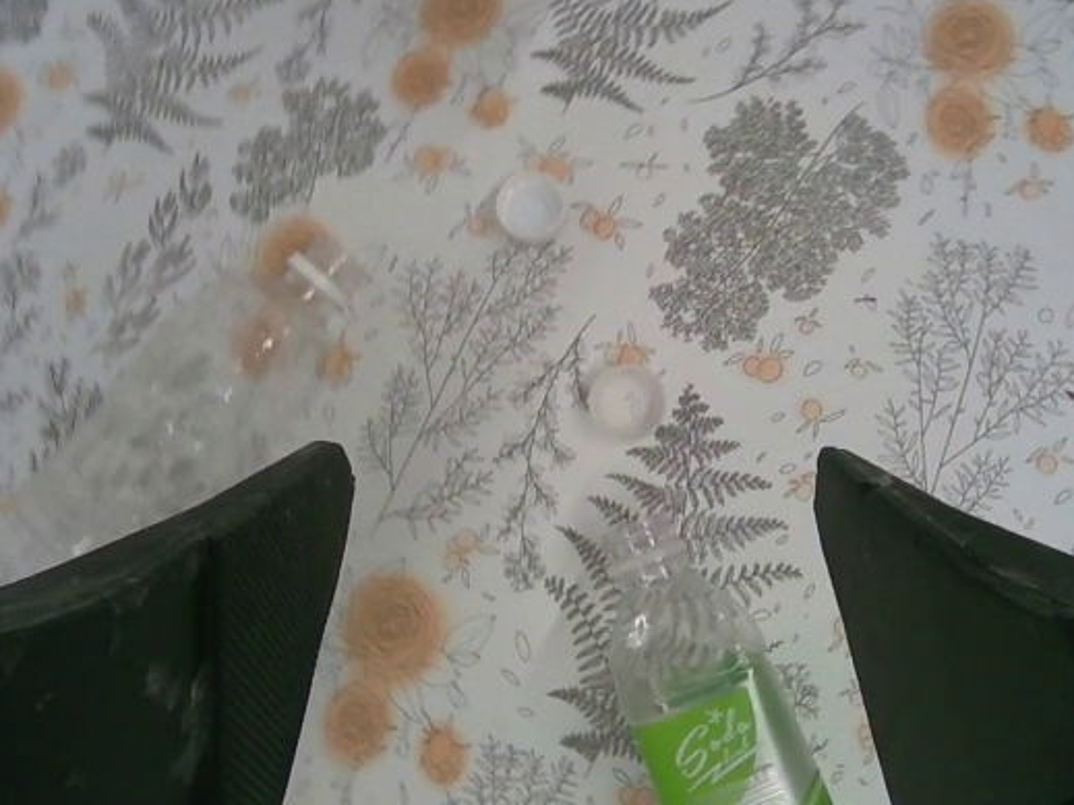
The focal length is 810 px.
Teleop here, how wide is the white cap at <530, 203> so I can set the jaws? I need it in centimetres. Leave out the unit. 3.1
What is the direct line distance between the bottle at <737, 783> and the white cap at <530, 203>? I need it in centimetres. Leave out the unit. 24.2
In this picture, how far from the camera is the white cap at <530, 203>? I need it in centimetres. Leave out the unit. 36.1
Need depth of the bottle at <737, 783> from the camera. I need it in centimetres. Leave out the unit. 26.8
